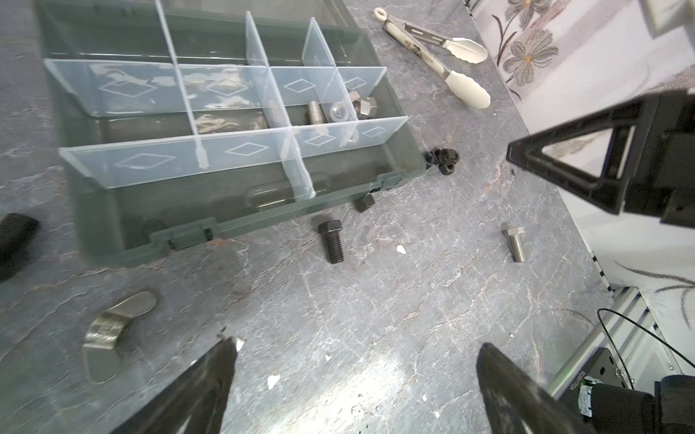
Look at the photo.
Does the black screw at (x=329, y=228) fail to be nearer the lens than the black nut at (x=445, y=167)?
No.

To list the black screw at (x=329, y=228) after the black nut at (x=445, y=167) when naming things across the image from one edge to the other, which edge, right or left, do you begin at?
Right.

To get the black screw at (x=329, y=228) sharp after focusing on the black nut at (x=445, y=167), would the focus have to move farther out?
No.

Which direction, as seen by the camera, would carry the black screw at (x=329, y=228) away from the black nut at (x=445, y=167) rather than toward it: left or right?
Left.

